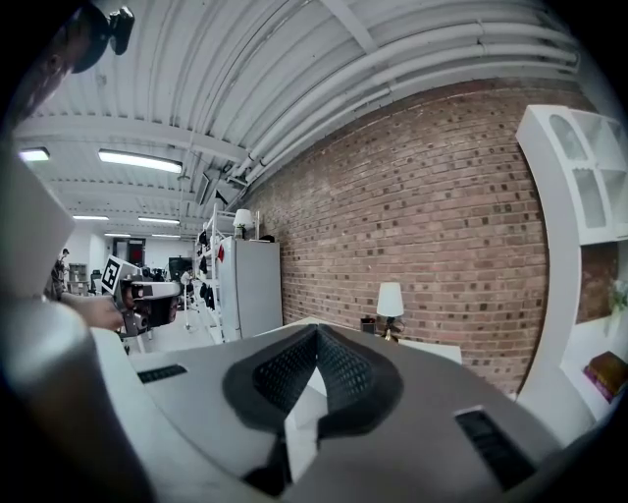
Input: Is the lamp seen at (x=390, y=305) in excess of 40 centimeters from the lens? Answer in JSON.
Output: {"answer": true}
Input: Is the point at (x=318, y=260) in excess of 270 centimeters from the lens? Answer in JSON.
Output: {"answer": false}
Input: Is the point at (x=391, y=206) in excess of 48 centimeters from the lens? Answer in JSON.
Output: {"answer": true}
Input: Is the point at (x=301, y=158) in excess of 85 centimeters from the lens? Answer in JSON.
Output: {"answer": true}
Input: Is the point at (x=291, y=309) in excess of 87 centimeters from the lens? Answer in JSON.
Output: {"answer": true}
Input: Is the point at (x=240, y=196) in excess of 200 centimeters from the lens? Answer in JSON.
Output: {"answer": true}
